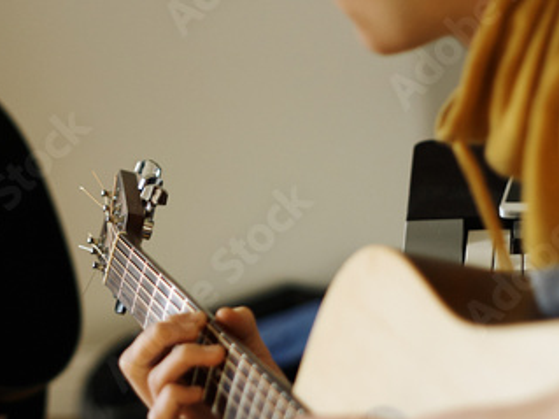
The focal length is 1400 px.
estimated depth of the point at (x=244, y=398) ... 151 cm
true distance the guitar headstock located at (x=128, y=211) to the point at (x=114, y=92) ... 41 cm
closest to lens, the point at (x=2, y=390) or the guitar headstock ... the guitar headstock
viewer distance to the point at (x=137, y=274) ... 172 cm
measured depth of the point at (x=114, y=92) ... 214 cm
